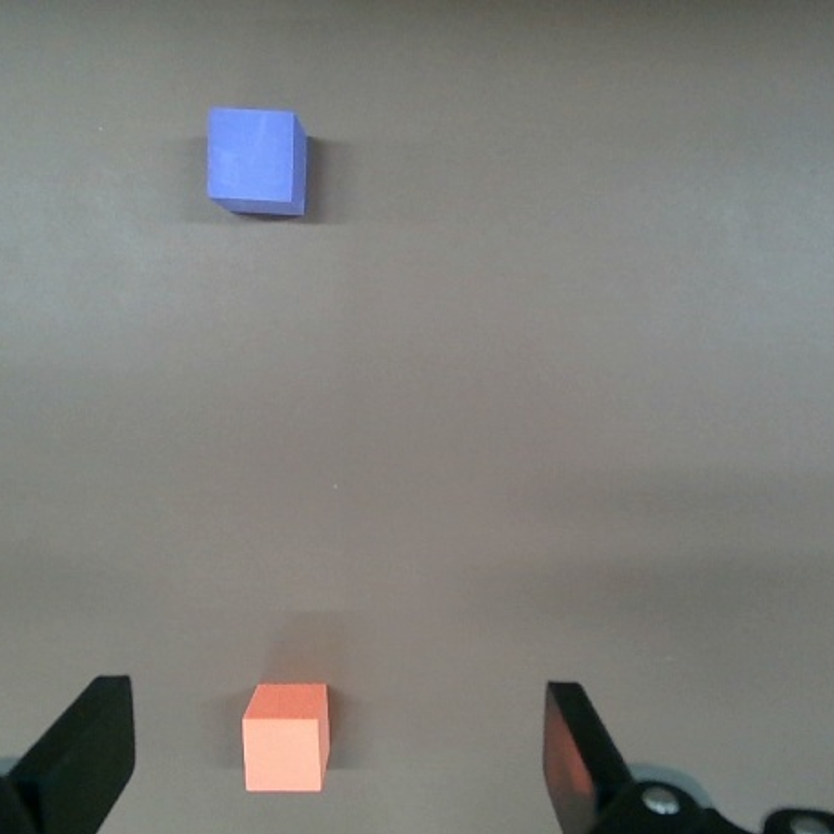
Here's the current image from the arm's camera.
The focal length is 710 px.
A caption banner slides in from one edge of the photo. From which edge, top or bottom, must it come to cover the orange block @ (284,723) before the blue block @ (255,155)? Answer: bottom
Suppose a robot must pull the blue block @ (255,155), not push it, so it lines up with the image centre. Which side of the blue block @ (255,155) should the gripper hold, right or left? Answer: right
